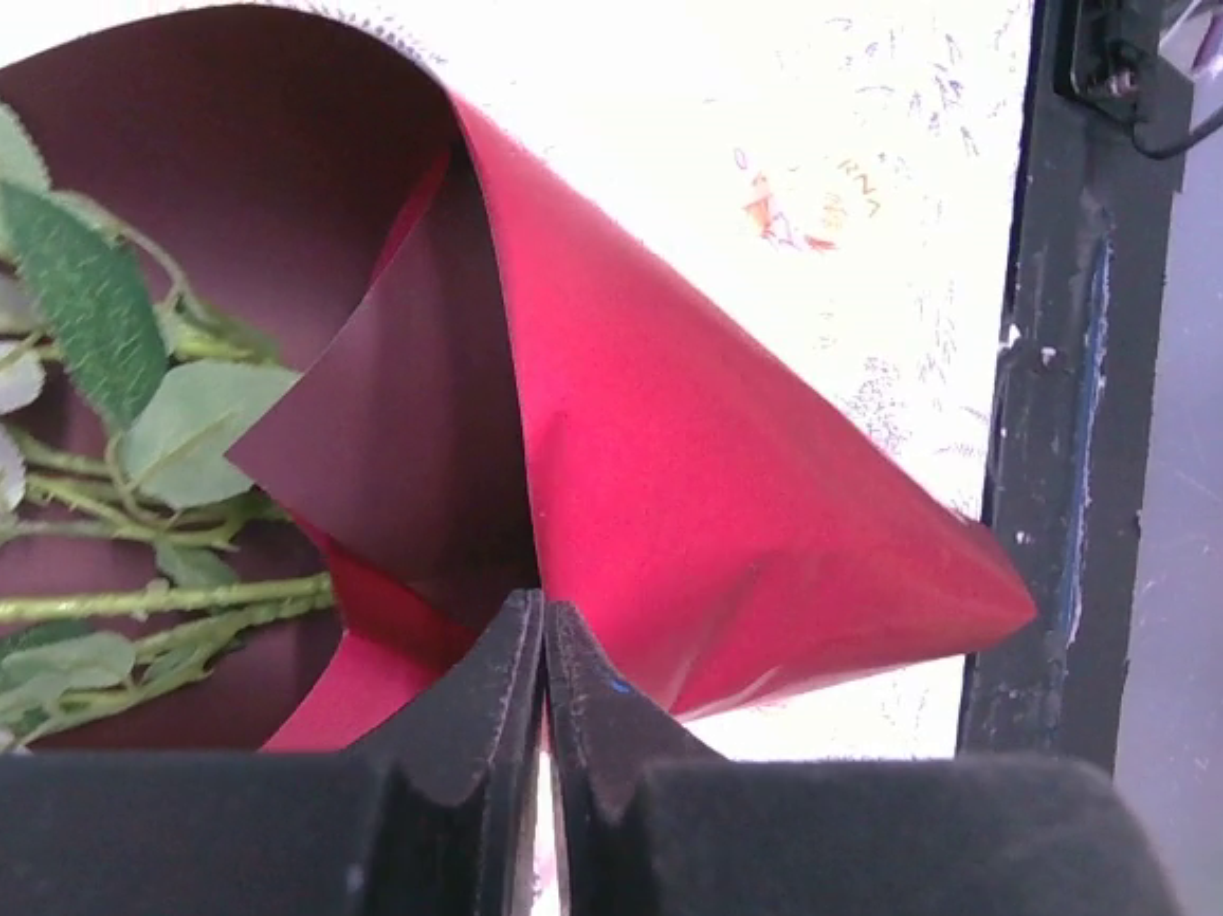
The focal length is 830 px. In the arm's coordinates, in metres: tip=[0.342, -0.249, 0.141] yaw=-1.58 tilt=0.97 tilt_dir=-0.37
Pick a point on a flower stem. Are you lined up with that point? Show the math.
Flower stem: pixel (151, 601)
Where the gripper would land if lowered straight down: (428, 588)
Error right in the image ≈ -0.062 m
Error up in the image ≈ -0.004 m
Image right, in the arm's axes = (cos(yaw), sin(yaw)) = (cos(-1.58), sin(-1.58)) = (-0.009, -1.000)
Image up, in the arm's axes = (-sin(yaw), cos(yaw)) = (1.000, -0.009)
Move = error right * image right + error up * image up = -0.062 * (-0.009, -1.000) + (-0.004) * (1.000, -0.009) = (-0.003, 0.062) m
Target = tip + move = (0.342, -0.249) + (-0.003, 0.062) = (0.339, -0.187) m
Length of the move = sqrt((-0.003)^2 + 0.062^2) = 0.062 m
Lined up (within 0.02 m)? 0.062 >= 0.02, so no
